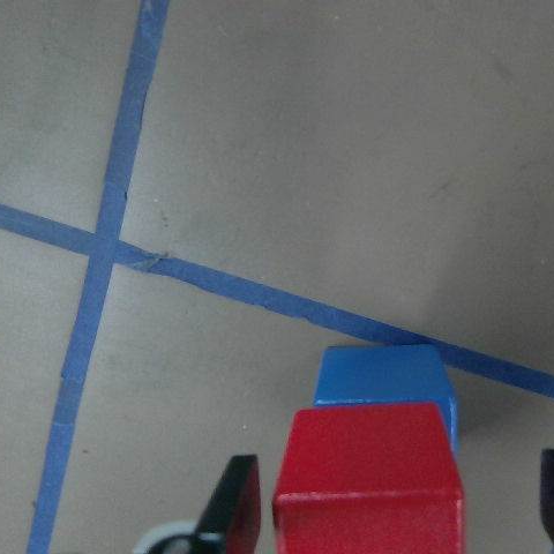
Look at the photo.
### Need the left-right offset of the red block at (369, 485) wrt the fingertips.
left: 0.3 inches

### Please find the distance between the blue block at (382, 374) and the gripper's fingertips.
around 1.8 inches

